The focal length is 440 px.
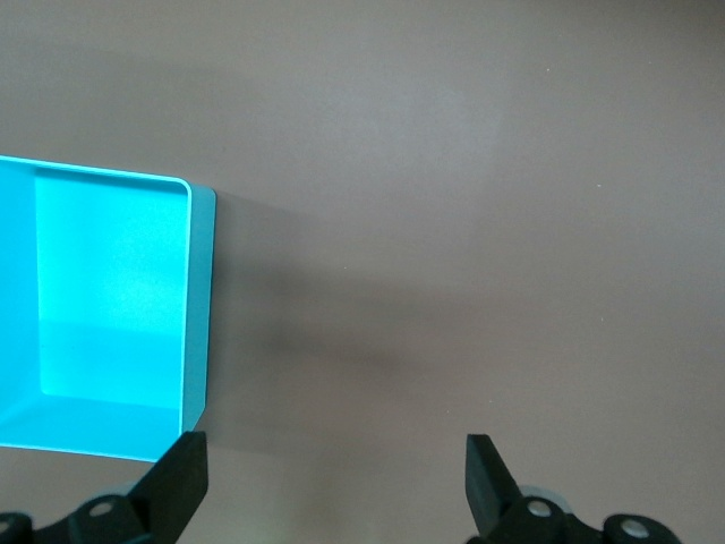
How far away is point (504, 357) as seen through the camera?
58.0 centimetres

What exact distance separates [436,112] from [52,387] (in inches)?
24.24

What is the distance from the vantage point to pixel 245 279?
56.1cm

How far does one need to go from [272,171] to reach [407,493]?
0.477m

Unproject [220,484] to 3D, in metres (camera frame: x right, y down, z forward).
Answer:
(-0.207, 0.295, 0.620)

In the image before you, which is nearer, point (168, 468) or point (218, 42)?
point (168, 468)

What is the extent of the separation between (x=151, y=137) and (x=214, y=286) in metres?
0.195

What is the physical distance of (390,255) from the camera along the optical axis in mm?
554

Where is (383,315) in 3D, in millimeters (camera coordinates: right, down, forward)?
(23, 50, 570)

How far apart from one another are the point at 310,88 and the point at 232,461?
0.505m

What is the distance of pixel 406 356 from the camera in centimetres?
58.1

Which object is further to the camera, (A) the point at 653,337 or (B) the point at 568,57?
(A) the point at 653,337

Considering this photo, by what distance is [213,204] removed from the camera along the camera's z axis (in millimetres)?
530

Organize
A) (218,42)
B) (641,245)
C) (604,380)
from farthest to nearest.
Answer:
1. (604,380)
2. (641,245)
3. (218,42)

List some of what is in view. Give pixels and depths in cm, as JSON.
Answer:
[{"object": "bin", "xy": [199, 307], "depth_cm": 52.0}]

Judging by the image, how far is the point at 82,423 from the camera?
0.543 metres

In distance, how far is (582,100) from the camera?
1.694 ft

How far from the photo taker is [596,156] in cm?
52.9
